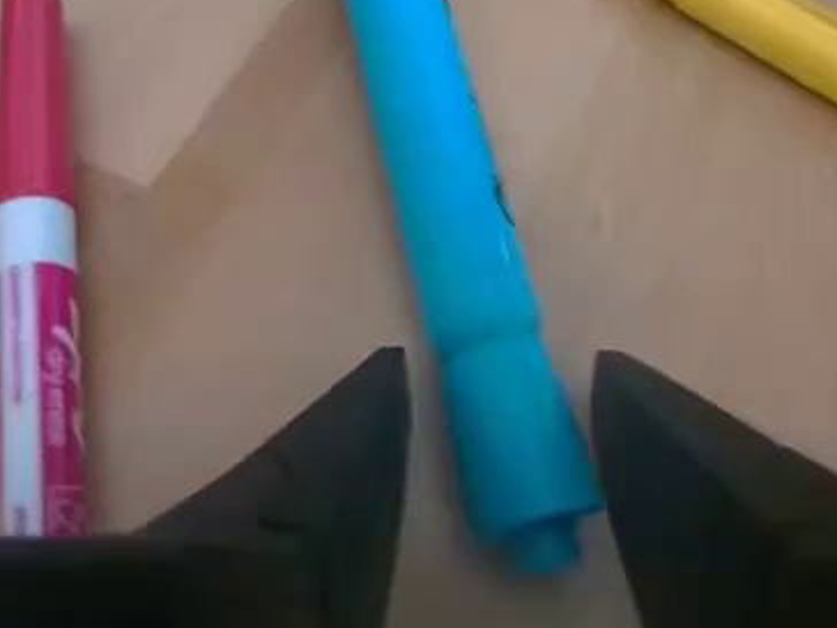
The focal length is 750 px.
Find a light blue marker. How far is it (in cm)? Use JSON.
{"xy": [525, 472], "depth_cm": 9.0}
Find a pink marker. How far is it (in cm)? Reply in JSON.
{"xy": [35, 254], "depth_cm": 10.0}
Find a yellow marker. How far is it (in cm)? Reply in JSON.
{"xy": [833, 54], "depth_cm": 13.5}
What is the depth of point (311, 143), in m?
0.123
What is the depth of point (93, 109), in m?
0.122
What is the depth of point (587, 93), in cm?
13.3
